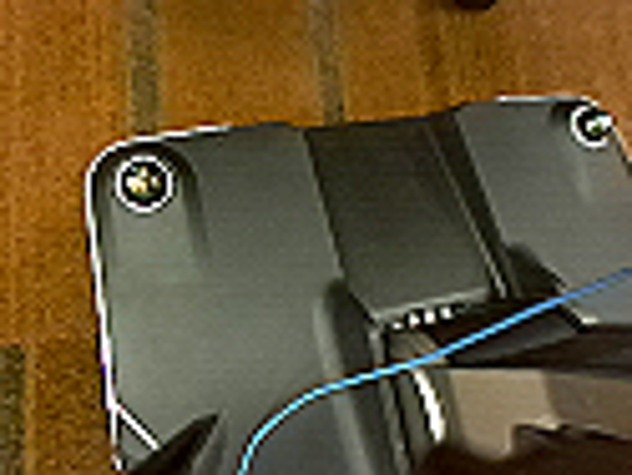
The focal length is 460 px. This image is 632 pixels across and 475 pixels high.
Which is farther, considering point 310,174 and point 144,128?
point 144,128

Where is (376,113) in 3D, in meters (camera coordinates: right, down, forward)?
(0.111, -0.229, 0.855)

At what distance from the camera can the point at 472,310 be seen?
0.450 meters

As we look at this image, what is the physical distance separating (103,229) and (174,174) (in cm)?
8.4

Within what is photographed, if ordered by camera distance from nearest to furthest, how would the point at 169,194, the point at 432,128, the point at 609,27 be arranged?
the point at 169,194
the point at 432,128
the point at 609,27

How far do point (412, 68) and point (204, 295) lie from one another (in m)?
0.674

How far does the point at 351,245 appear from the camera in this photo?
0.492m

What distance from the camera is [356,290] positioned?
0.473 m

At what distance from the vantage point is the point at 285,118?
2.618ft

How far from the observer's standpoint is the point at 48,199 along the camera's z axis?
66.4 cm

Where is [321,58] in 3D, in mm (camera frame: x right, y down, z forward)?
(8, -328, 840)

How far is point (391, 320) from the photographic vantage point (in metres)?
0.470

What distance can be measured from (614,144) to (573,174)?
0.267 feet

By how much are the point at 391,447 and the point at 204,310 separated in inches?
7.96

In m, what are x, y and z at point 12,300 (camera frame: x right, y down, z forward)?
(-0.429, 0.090, 0.628)

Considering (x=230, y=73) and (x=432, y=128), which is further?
(x=230, y=73)

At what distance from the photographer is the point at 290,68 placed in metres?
0.818

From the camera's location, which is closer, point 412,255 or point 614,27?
point 412,255

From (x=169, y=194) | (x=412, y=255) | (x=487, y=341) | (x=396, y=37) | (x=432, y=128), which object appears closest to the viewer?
(x=487, y=341)

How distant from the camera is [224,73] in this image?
0.781 meters

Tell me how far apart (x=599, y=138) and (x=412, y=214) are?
0.887 feet

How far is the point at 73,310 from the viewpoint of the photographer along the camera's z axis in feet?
2.117

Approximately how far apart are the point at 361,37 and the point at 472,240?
0.517 metres
